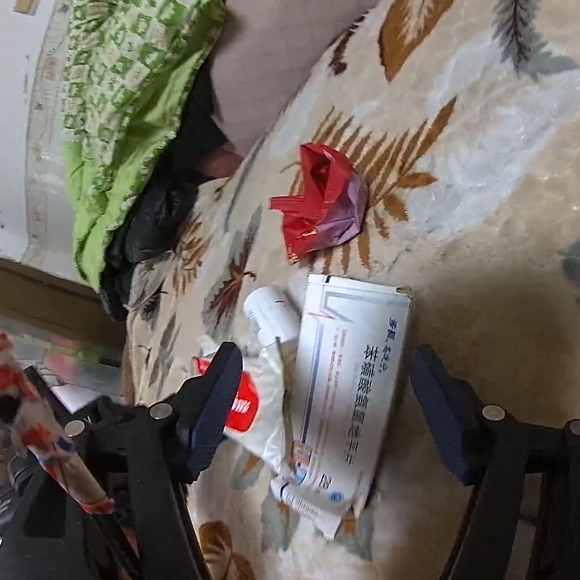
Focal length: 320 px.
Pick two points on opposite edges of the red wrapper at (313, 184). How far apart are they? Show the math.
Real size: about 6.1 cm
Edges: (300, 147), (336, 244)
Size in pixels = sqrt((336 - 300)^2 + (244 - 147)^2) = 103 px
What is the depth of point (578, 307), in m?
0.082
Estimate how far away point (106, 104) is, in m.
0.368
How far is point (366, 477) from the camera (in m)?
0.114
